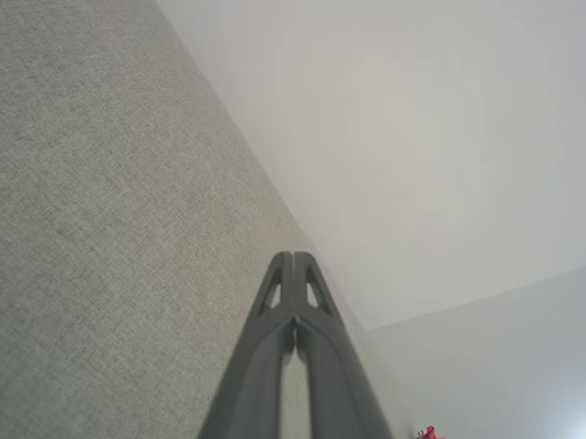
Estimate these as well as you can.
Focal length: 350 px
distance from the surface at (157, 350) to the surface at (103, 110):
158 mm
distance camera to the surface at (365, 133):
581 mm
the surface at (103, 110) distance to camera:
229 mm
